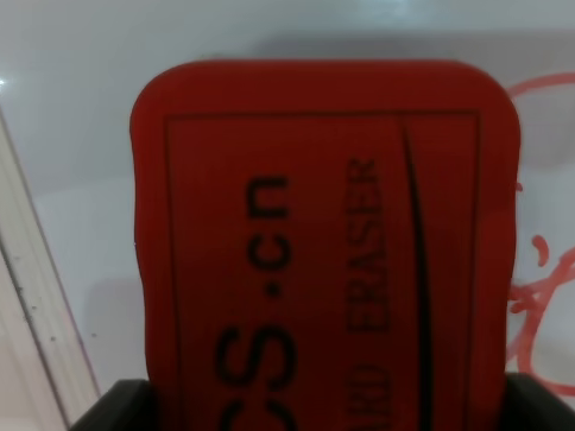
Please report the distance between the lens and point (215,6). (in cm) approximately 16.2 cm
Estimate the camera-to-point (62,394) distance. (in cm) approximately 18.7 cm
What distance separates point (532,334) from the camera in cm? approximately 17.6 cm
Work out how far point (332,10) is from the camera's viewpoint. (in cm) approximately 16.1 cm
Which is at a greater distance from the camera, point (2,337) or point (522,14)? point (2,337)
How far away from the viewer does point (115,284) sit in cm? approximately 17.9 cm
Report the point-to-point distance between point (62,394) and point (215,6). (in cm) approximately 10.4 cm
